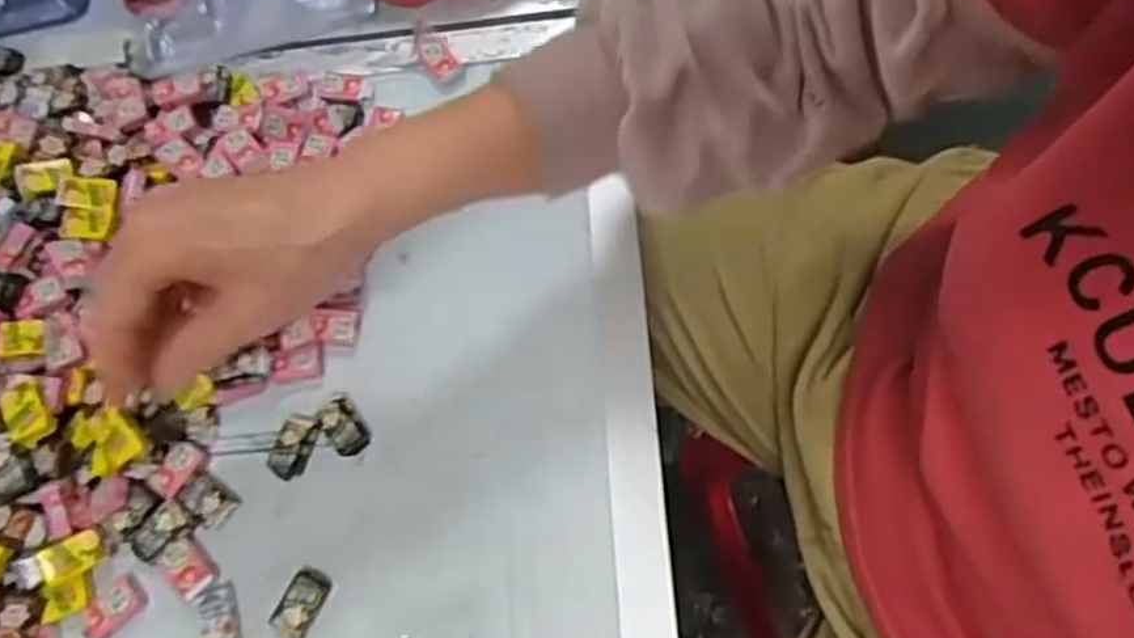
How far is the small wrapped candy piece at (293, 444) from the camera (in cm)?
42.1
